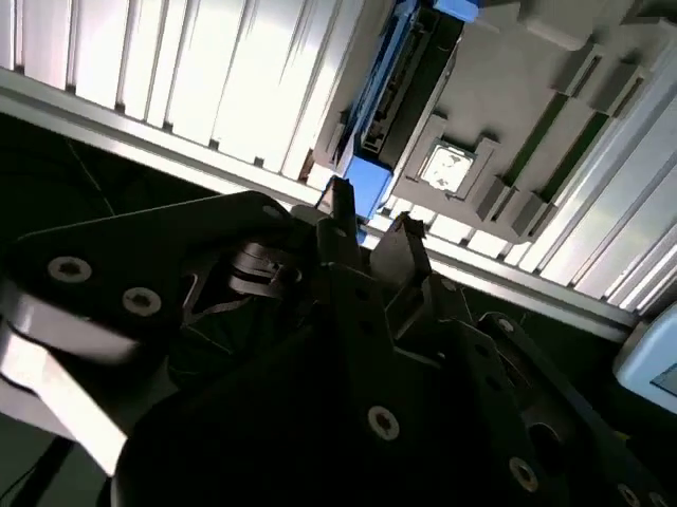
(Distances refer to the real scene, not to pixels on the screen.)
Q1. Any idea how far pixel (86, 152) is from pixel (365, 299)?
A1. 53.6in.

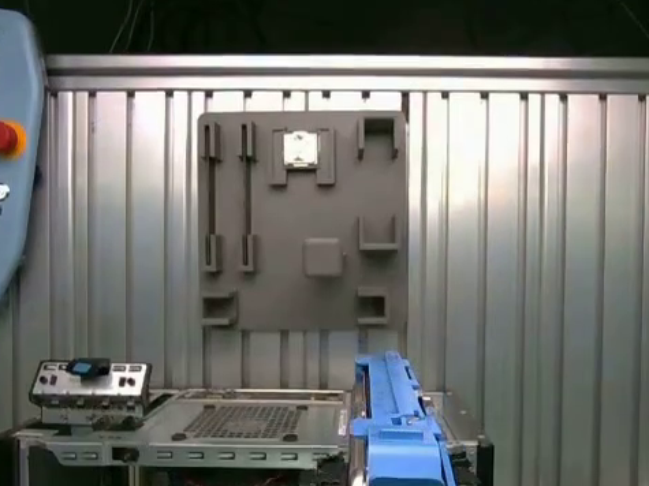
Q2. Any idea how far pixel (63, 372) is from pixel (582, 18)?
A2. 56.1in.

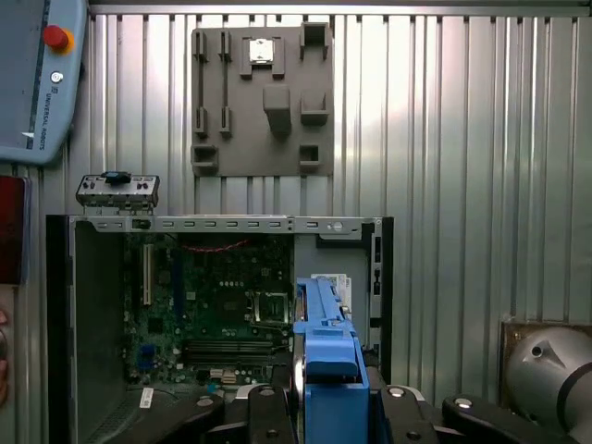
Q3. Any idea how far pixel (547, 209) is from pixel (190, 93)?
A3. 22.1in.

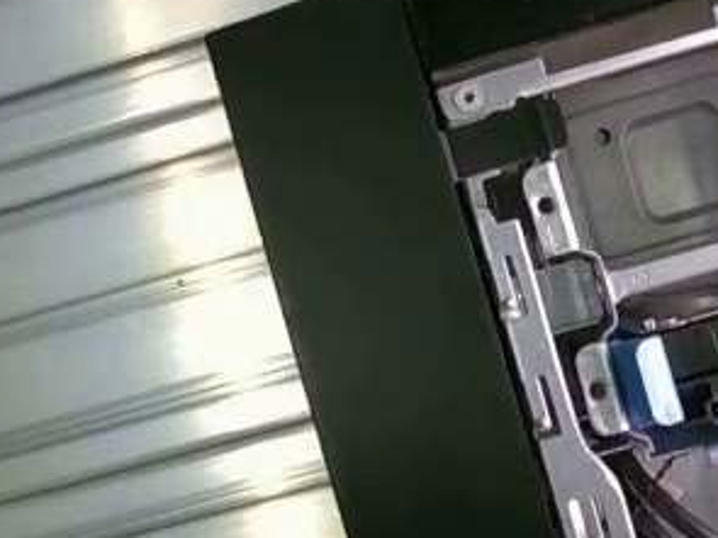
Q4. Any idea how far pixel (71, 400) is from pixel (198, 161)?
A4. 3.9in.

